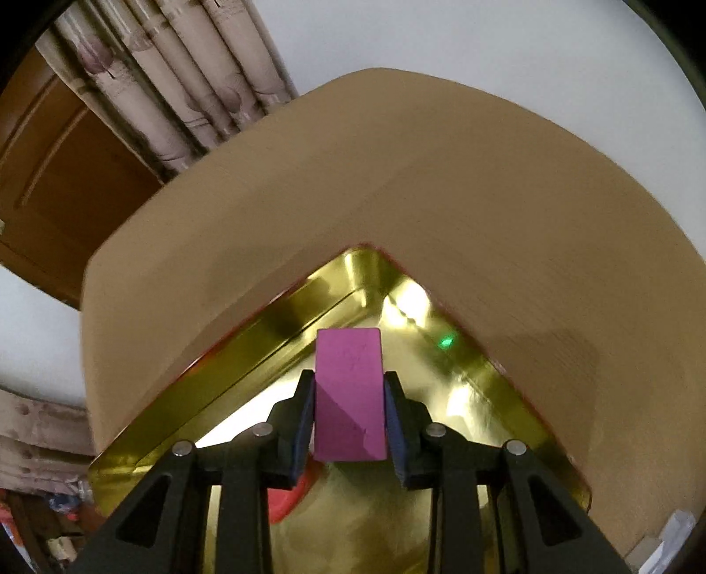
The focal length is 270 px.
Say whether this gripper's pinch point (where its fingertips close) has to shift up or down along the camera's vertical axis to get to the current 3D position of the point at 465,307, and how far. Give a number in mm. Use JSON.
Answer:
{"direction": "up", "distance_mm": 32}

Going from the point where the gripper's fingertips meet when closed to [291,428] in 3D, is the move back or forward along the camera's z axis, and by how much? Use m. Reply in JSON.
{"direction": "back", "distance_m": 0.052}

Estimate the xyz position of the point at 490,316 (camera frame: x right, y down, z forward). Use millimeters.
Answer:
(95, 10, 165)

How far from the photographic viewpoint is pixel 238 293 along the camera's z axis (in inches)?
8.08

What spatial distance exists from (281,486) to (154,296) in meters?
0.244

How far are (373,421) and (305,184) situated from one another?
229 millimetres

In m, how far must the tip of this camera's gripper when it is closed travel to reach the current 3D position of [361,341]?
0.024

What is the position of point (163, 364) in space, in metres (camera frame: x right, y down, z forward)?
(-0.157, 0.054, 0.186)

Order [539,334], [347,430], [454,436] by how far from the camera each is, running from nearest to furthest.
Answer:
[454,436]
[347,430]
[539,334]

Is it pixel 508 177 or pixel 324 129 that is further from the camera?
pixel 324 129

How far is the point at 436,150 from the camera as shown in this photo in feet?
0.805

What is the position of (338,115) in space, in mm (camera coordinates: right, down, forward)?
(-15, -255, 310)

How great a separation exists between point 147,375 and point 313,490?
0.170 m

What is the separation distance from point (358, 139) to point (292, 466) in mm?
316

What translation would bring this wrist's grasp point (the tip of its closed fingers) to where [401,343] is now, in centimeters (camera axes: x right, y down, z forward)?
(3.2, -1.0, 3.8)

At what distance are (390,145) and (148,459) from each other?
1.270 feet

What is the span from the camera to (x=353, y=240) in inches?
8.28

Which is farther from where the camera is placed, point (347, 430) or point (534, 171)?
point (534, 171)

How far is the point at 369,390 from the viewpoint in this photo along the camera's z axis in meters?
0.105

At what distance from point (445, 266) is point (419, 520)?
17.0 cm

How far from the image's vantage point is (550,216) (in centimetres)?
18.5

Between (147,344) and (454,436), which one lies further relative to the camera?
(147,344)

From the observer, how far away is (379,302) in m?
0.182

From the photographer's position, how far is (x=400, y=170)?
239 millimetres

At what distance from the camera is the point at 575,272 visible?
160mm

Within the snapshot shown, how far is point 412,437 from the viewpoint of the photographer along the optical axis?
73 millimetres

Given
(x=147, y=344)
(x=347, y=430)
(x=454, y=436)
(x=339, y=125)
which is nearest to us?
(x=454, y=436)
